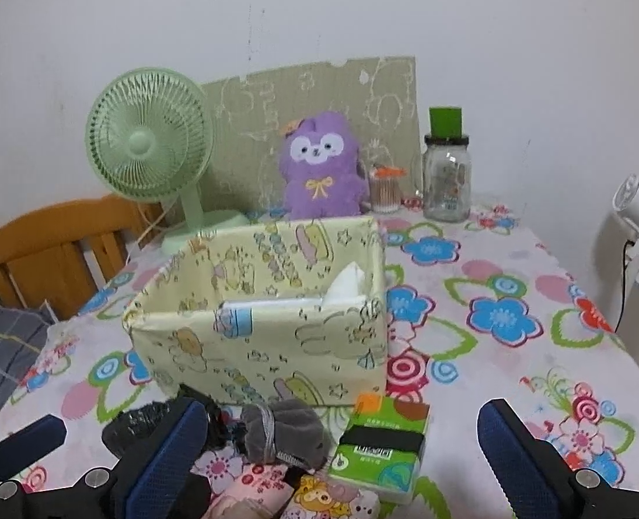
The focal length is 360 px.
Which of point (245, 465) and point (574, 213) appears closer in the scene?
point (245, 465)

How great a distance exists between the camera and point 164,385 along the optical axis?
271mm

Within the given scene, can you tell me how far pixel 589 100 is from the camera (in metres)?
0.542

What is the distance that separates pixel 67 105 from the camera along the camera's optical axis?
653mm

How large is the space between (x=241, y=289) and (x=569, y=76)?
0.733 metres

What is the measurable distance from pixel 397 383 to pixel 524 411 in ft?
0.353

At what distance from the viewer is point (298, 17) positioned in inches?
22.08

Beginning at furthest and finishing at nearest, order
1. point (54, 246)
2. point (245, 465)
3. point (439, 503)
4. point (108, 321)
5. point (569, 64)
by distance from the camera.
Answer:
1. point (54, 246)
2. point (569, 64)
3. point (108, 321)
4. point (245, 465)
5. point (439, 503)

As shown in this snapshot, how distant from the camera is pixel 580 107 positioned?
553 mm

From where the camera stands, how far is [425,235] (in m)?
0.524

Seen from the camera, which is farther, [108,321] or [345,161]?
[345,161]

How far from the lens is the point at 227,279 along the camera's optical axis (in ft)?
1.273

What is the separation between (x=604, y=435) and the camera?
0.596ft

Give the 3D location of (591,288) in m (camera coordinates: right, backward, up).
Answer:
(0.692, -0.725, -0.054)

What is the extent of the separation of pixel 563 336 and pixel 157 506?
35.7cm

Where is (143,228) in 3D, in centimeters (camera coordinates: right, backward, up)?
(-39.3, -73.4, 7.8)

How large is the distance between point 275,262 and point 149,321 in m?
0.160

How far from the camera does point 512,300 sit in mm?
352

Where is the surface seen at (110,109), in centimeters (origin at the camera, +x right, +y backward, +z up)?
(-31.6, -44.6, 23.7)

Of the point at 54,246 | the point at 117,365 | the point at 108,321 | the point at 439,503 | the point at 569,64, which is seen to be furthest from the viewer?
the point at 54,246

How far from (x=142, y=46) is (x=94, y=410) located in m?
0.690

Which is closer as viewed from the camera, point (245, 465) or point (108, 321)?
point (245, 465)

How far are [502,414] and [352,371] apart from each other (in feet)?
0.515
